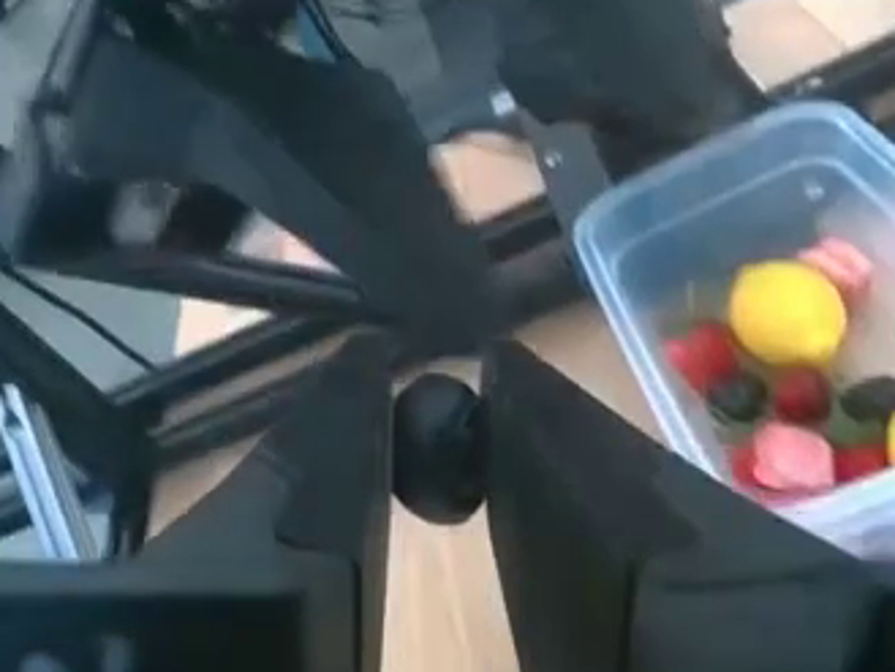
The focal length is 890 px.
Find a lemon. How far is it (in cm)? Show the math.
Position in the image: (787, 306)
Edges: (786, 262), (786, 363)
Apparent size = 363 − 262 = 101 px
True size ≈ 4.3 cm
Distance = focal length × true size ÷ apparent size = 890 × 4.3 ÷ 101 = 37.9 cm
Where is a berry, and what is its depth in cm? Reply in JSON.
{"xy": [801, 382], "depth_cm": 35.3}
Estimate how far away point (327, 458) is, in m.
0.07
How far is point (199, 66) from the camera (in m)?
0.15
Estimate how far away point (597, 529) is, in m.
0.06
